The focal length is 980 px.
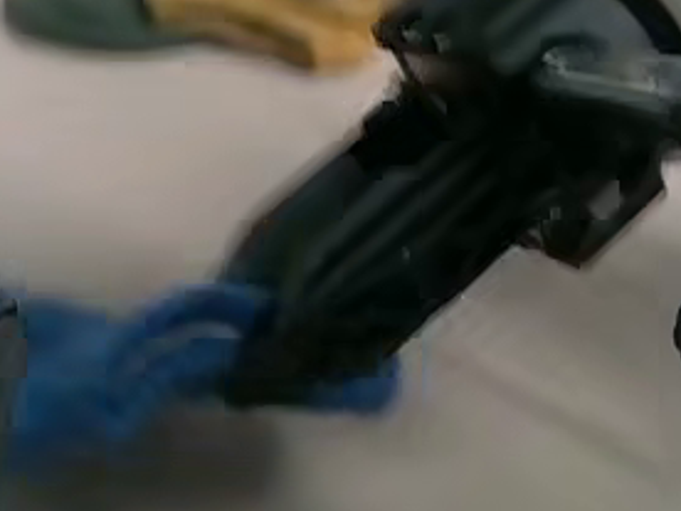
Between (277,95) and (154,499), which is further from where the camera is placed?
(277,95)

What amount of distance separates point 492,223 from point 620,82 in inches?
1.30

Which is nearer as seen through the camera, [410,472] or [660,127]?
[660,127]

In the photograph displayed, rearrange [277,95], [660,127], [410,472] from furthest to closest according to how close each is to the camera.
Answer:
[277,95]
[410,472]
[660,127]

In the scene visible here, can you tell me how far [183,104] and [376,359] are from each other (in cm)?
17.6

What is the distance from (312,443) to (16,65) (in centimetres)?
20.3

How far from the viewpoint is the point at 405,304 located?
179mm

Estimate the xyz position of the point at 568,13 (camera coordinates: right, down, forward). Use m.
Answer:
(0.041, -0.043, 0.176)

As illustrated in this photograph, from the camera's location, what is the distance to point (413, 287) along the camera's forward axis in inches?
7.01

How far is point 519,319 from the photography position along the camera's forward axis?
255 mm

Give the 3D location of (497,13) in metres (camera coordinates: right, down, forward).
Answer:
(0.028, -0.043, 0.174)

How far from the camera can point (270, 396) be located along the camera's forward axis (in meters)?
0.186

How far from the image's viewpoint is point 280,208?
0.646 ft

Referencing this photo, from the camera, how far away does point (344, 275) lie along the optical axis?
17.6 cm

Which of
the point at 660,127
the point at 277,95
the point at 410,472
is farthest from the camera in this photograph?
the point at 277,95

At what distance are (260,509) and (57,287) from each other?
0.270 ft

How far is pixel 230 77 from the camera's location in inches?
14.01

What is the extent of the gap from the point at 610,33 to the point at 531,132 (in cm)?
2.4

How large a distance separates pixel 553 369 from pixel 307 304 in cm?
8.9

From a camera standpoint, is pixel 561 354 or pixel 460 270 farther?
pixel 561 354

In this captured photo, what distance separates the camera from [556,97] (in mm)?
171

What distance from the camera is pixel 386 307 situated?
178mm

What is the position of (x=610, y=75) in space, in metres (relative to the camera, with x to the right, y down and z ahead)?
(0.046, -0.030, 0.167)
